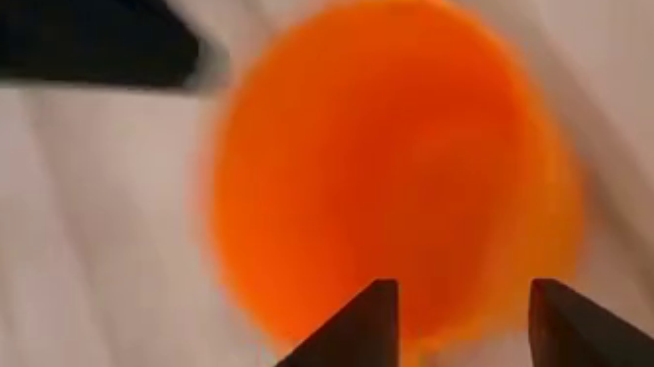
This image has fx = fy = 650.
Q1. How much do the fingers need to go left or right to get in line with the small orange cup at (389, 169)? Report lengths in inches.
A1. left 0.8 inches

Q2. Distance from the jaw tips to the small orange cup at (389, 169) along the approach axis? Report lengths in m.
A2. about 0.103 metres

